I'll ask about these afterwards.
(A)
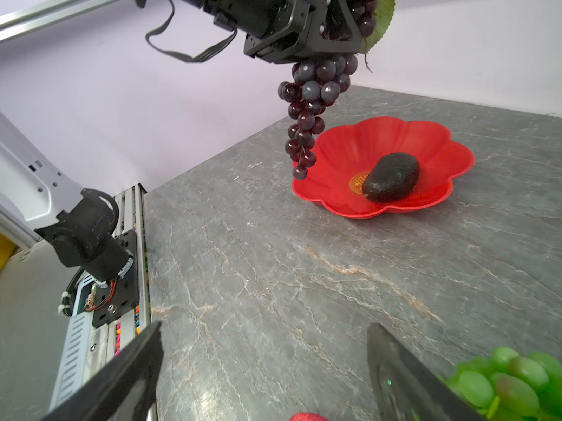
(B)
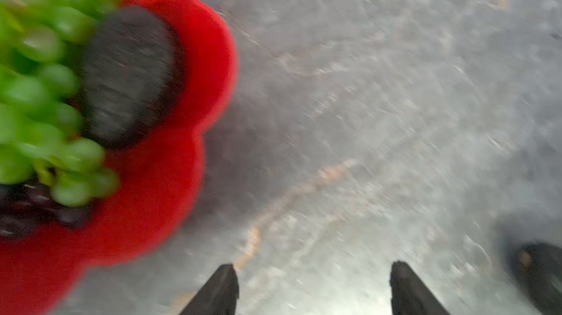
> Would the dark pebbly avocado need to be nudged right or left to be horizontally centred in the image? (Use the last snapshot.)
Right
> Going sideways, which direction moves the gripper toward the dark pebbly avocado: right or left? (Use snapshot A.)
Right
